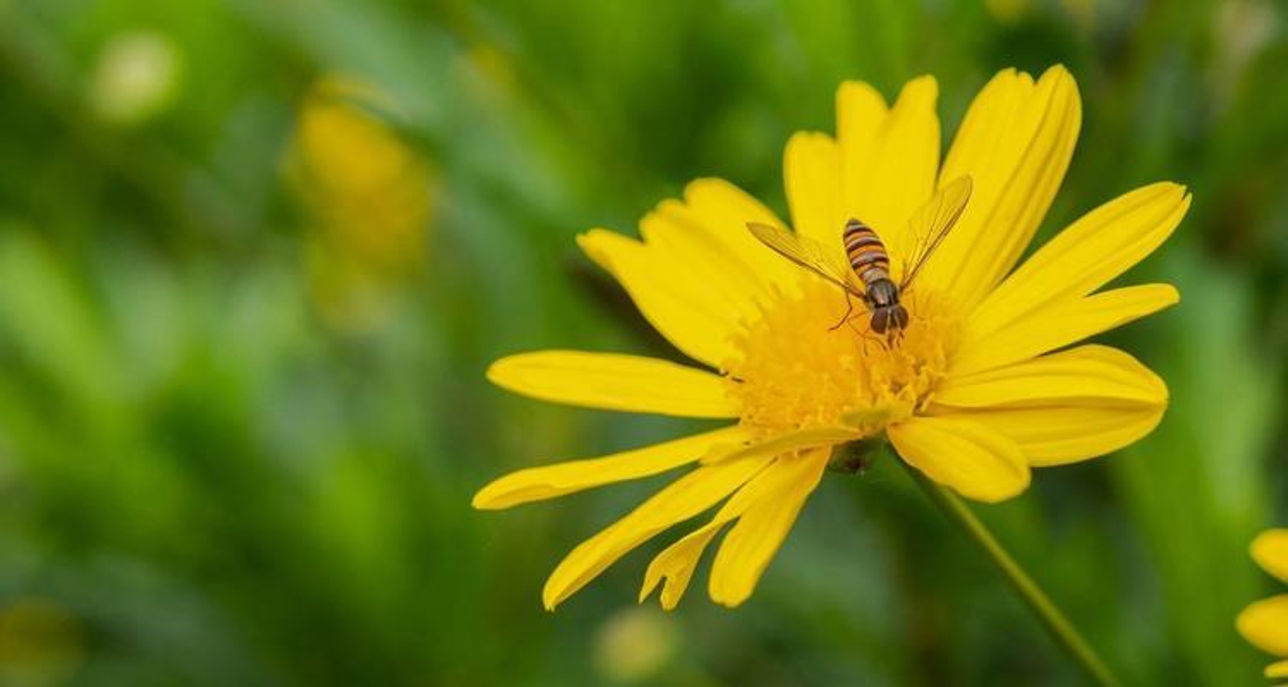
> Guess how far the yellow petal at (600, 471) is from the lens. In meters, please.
0.146 metres
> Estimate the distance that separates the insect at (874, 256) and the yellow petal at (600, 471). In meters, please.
0.022 metres
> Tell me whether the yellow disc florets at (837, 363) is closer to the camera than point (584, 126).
yep
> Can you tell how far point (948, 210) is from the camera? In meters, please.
0.149 metres
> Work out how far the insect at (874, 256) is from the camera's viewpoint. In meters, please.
0.153 metres
